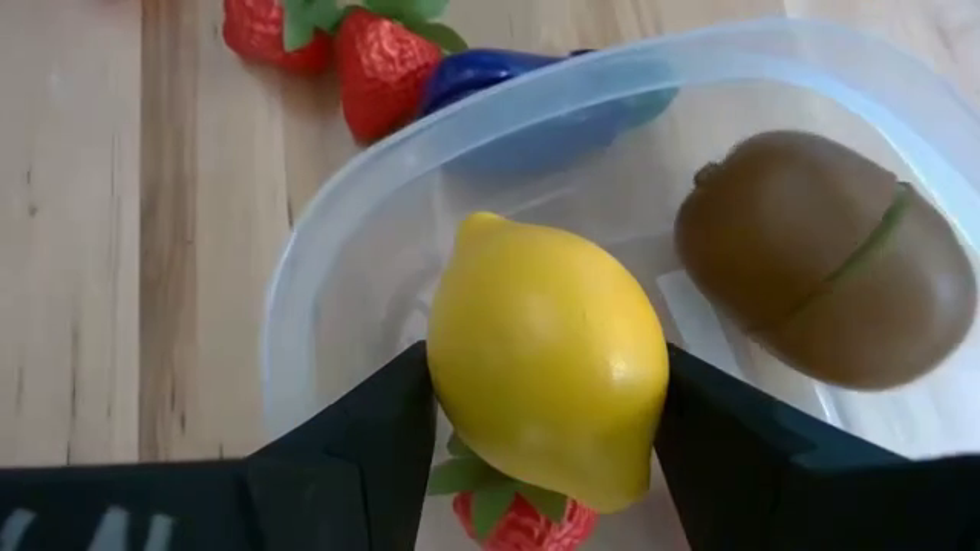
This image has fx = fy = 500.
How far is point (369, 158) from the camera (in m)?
0.140
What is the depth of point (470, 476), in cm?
10.1
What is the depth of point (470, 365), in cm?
7.7
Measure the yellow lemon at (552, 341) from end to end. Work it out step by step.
True size ≈ 4.1 cm
Edge pixels: (521, 479), (577, 236)
Size in the image = √((577 − 521)² + (479 − 236)²) = 249 px
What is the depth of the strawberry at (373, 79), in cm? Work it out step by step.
True size ≈ 2.6 cm
Edge pixels: (337, 64), (420, 99)
Size in the image = √((420 − 337)² + (99 − 64)²) = 90 px
Distance from the camera = focal length × true size ÷ size in the image = 500 × 2.6 ÷ 90 = 14.4 cm
